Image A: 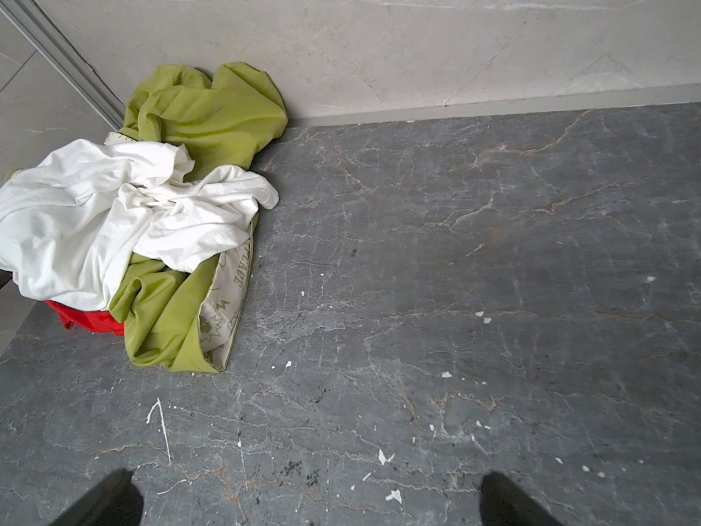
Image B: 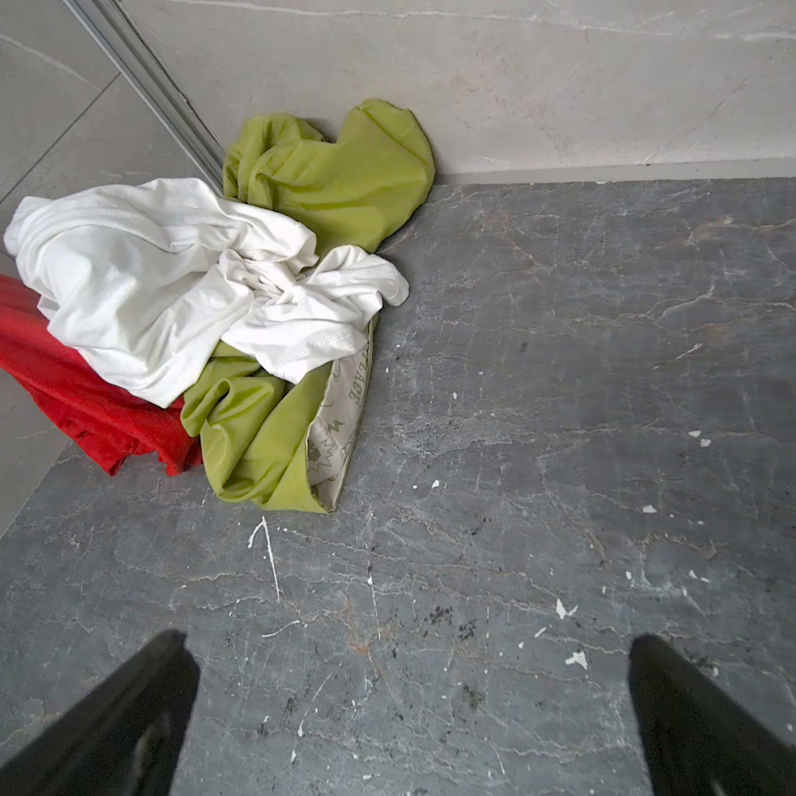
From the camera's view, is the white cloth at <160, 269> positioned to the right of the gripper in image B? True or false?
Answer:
False.
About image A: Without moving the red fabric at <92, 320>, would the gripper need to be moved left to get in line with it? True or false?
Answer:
True.
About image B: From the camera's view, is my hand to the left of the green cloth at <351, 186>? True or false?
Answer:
False.
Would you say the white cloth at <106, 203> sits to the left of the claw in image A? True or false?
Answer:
True.
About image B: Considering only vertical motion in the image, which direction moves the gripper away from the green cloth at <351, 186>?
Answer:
Down.
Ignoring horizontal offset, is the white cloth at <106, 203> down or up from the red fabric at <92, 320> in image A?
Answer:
Up.
